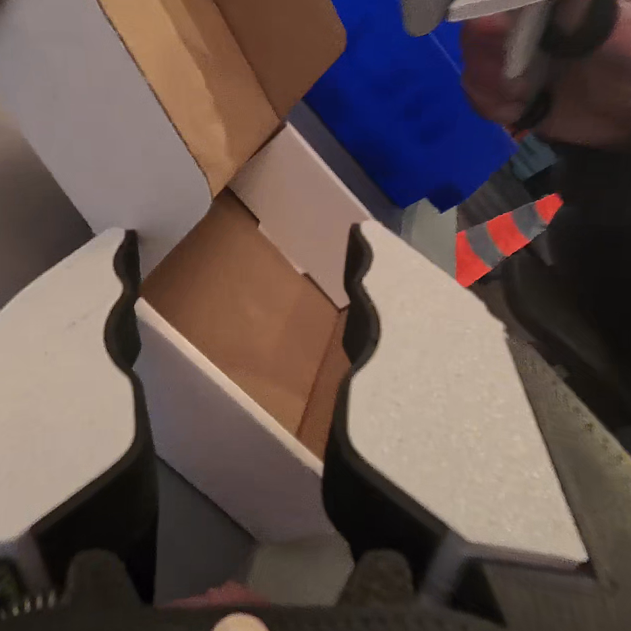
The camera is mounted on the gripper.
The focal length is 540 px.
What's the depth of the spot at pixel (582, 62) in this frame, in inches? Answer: 11.7 in
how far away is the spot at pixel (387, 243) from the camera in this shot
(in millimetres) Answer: 118 mm
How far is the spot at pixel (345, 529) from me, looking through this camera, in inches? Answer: 3.1 in
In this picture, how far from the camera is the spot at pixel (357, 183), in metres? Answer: 0.430 m
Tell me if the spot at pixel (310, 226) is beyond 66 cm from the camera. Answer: no
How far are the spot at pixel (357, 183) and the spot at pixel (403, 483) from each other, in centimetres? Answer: 38.1 cm
